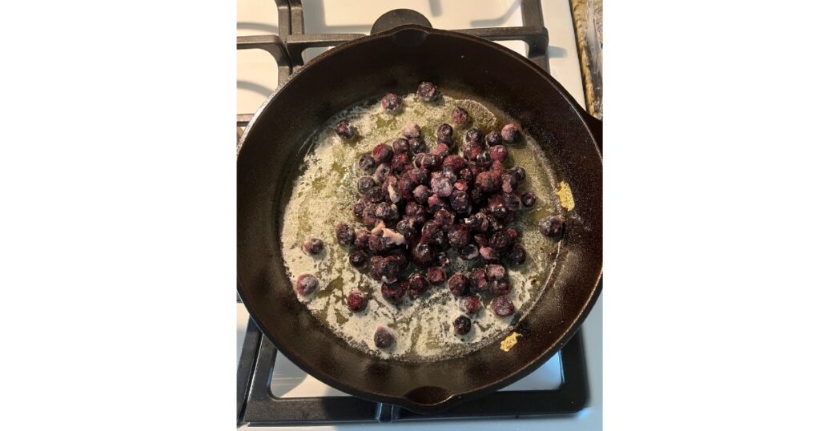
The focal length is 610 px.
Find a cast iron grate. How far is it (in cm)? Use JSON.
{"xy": [371, 411], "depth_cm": 43.1}
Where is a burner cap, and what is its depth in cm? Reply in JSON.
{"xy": [399, 20], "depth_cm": 51.4}
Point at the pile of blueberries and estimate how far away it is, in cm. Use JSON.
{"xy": [436, 215], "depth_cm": 44.7}
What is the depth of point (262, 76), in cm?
53.5
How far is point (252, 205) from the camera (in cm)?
47.0
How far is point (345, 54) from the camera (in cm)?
47.1
